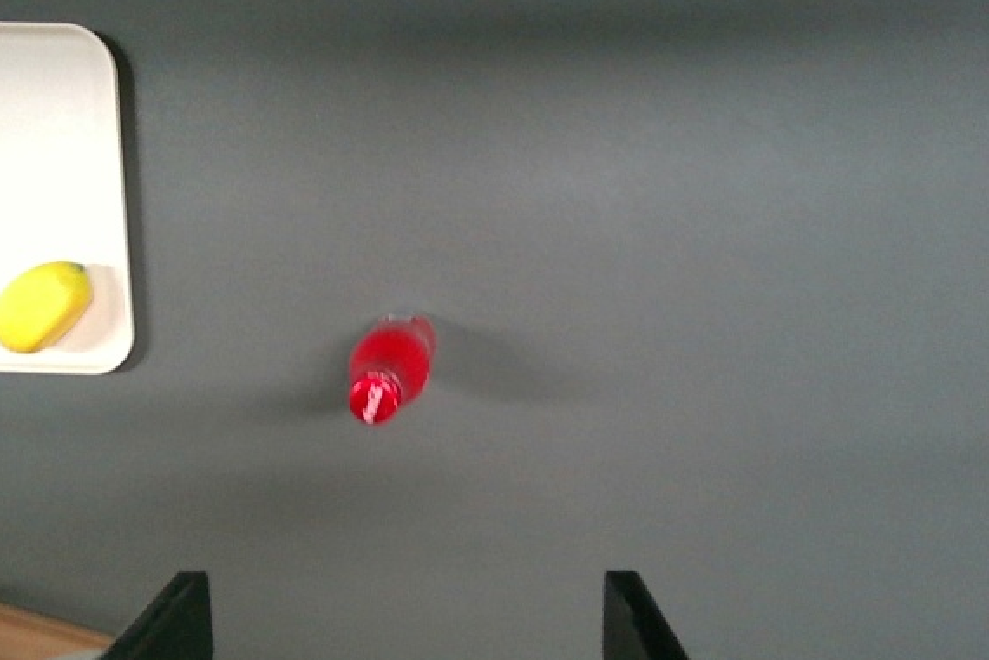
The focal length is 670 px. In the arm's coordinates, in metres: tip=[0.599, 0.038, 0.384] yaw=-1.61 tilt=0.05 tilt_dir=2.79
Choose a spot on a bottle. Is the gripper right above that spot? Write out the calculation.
Bottle: at (389, 362)
Spot straight below the gripper: (439, 333)
Offset right in the image ≈ -0.025 m
Offset up in the image ≈ 0.006 m, after correcting for the viewing angle (in raw pixels, the point is below the landing spot)
Image right, in the arm's axes = (cos(yaw), sin(yaw)) = (cos(-1.61), sin(-1.61)) = (-0.039, -0.999)
Image up, in the arm's axes = (-sin(yaw), cos(yaw)) = (0.999, -0.039)
Move = offset right * image right + offset up * image up = -0.025 * (-0.039, -0.999) + 0.006 * (0.999, -0.039) = (0.007, 0.025) m
New position = tip + move = (0.599, 0.038) + (0.007, 0.025) = (0.606, 0.063) m
Distance to move = sqrt(0.007^2 + 0.025^2) = 0.026 m
Lined up (within 0.02 m)? 0.026 >= 0.02, so no
